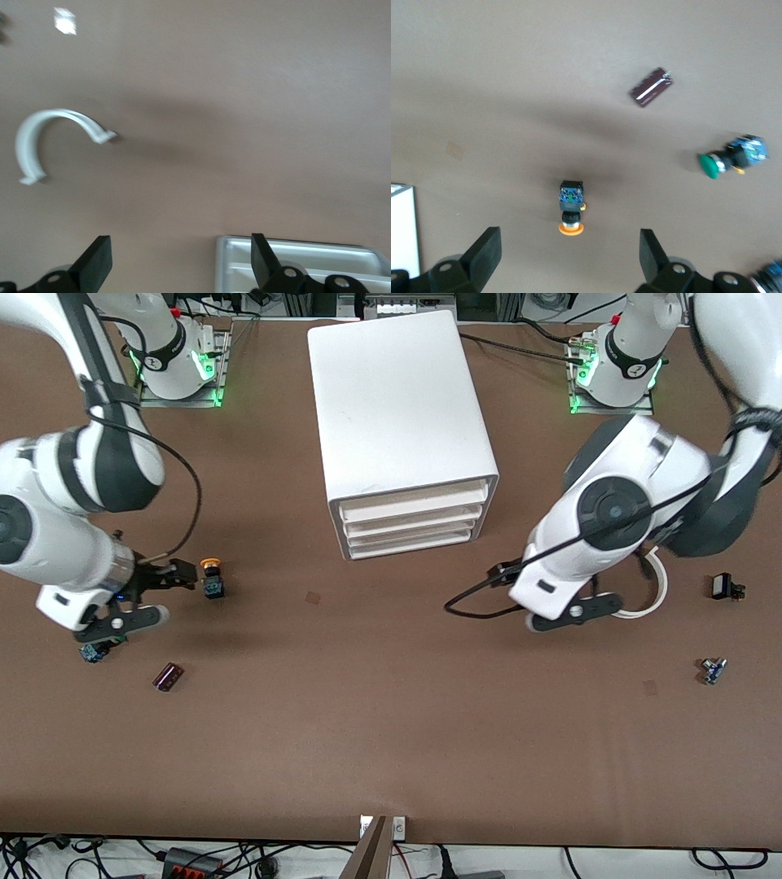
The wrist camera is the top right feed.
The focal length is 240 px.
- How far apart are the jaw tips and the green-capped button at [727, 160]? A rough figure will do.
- About 10 inches
